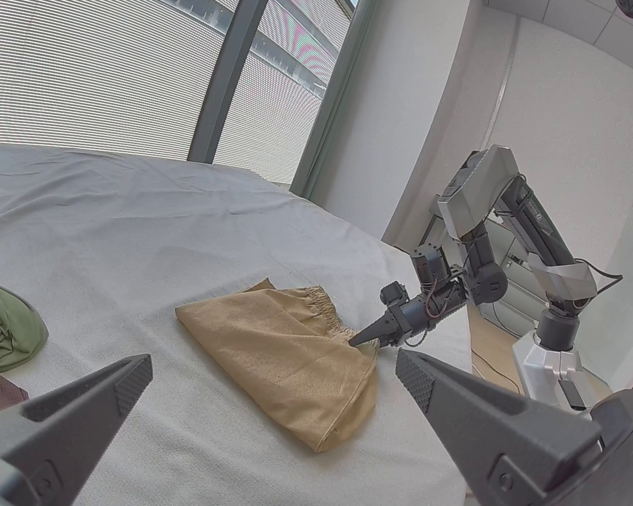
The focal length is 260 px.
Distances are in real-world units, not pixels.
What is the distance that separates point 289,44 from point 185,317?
6.176 ft

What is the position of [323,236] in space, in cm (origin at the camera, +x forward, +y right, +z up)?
(96.5, 2.5, 6.2)

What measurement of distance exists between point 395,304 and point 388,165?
1.83 meters

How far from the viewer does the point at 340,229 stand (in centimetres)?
115.5

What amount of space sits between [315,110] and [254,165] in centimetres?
76.3

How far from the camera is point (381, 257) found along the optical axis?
1.00 meters

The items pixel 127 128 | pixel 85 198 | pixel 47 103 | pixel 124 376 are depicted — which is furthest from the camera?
pixel 127 128

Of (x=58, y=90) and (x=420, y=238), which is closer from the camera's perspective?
(x=58, y=90)

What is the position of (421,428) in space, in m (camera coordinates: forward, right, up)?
(0.339, 0.159, -0.254)

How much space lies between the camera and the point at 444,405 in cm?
7.5

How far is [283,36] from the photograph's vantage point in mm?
1376

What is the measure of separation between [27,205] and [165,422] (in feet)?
1.65

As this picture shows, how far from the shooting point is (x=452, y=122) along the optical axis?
7.521 ft

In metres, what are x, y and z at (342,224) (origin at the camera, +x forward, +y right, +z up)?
(1.292, 0.128, 0.139)

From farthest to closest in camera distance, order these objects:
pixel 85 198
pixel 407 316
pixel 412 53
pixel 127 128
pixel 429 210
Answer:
1. pixel 429 210
2. pixel 412 53
3. pixel 127 128
4. pixel 85 198
5. pixel 407 316

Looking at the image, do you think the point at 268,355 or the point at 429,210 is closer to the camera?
the point at 268,355

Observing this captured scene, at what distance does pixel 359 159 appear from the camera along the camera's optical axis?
207.8 centimetres

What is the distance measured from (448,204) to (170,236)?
0.52 metres

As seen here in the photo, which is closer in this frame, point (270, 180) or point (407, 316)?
point (407, 316)

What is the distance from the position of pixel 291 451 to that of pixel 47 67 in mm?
1359

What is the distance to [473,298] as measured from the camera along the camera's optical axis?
15.17 inches

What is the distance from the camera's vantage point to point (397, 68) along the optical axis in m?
1.80

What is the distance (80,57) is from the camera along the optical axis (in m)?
0.60
